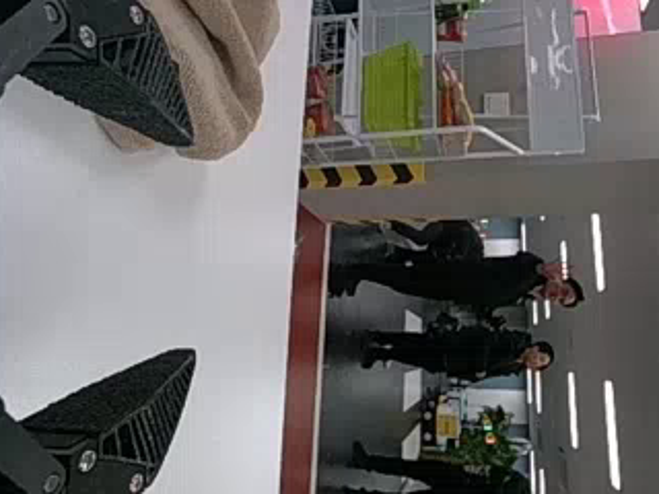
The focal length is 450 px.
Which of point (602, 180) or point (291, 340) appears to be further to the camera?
point (291, 340)

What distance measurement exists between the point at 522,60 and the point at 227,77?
228.2 centimetres

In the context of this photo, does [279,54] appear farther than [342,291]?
No

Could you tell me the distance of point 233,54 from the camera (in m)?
0.362

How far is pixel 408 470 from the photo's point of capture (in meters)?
4.072

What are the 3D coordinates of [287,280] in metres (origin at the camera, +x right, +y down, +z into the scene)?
(-0.055, 0.045, 0.608)

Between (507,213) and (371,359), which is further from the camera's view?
(371,359)

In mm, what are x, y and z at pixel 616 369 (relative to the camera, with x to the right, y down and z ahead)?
(3412, 1457, 5014)

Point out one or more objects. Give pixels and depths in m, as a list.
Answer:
- towel (227,93): 0.356 m

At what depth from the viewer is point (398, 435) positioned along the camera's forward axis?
18.647 ft

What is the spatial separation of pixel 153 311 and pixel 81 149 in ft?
0.434

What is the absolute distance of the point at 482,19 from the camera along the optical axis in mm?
2231

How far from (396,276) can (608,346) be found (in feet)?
11.787

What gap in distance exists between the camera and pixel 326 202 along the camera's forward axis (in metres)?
2.814

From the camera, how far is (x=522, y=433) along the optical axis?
864.0cm

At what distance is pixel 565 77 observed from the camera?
1643 mm

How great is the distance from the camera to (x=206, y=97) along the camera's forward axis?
313 mm

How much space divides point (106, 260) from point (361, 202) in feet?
8.162
